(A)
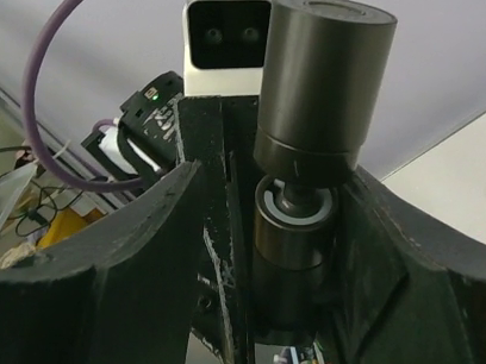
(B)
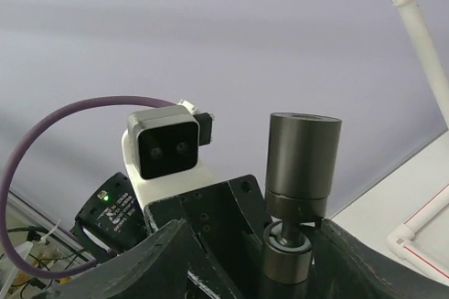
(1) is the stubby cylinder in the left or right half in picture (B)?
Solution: right
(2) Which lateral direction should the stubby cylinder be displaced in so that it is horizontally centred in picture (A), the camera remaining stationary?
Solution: left
